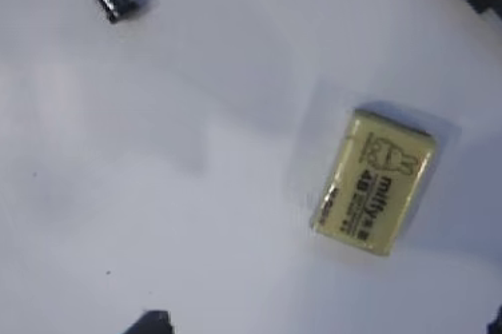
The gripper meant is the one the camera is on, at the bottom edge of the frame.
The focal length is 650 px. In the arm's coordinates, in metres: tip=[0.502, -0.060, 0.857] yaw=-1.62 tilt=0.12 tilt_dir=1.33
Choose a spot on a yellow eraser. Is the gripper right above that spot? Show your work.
Yellow eraser: at (386, 155)
Spot straight below the gripper: (346, 217)
Gap right in the image ≈ 0.010 m
Gap up in the image ≈ 0.017 m
Image right, in the arm's axes = (cos(yaw), sin(yaw)) = (cos(-1.62), sin(-1.62)) = (-0.049, -0.999)
Image up, in the arm's axes = (-sin(yaw), cos(yaw)) = (0.999, -0.049)
Move = gap right · image right + gap up · image up = 0.010 · (-0.049, -0.999) + 0.017 · (0.999, -0.049) = (0.016, -0.011) m
Goal = tip + move = (0.502, -0.060) + (0.016, -0.011) = (0.518, -0.071) m
Distance to move = √(0.016² + (-0.011)²) = 0.019 m
Lined up (within 0.02 m)? 0.019 < 0.02, so yes
